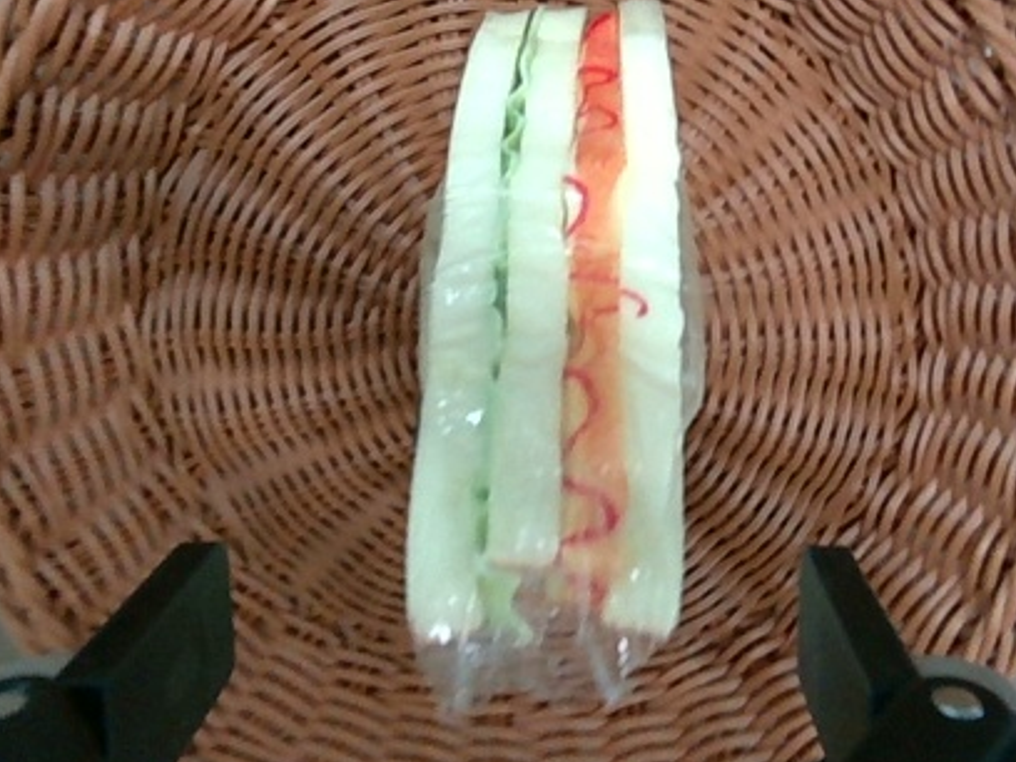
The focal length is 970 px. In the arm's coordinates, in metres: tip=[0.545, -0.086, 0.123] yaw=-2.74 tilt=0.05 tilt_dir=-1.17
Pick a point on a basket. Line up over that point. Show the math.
Basket: at (185, 165)
Spot straight below the gripper: (522, 561)
Offset right in the image ≈ -0.099 m
Offset up in the image ≈ 0.065 m
Image right, in the arm's axes = (cos(yaw), sin(yaw)) = (cos(-2.74), sin(-2.74)) = (-0.920, -0.391)
Image up, in the arm's axes = (-sin(yaw), cos(yaw)) = (0.391, -0.920)
Move = offset right * image right + offset up * image up = -0.099 * (-0.920, -0.391) + 0.065 * (0.391, -0.920) = (0.116, -0.021) m
New position = tip + move = (0.545, -0.086) + (0.116, -0.021) = (0.661, -0.107) m
Length of the move = sqrt(0.116^2 + (-0.021)^2) = 0.118 m
Lined up already (within 0.02 m)? 0.118 >= 0.02, so no
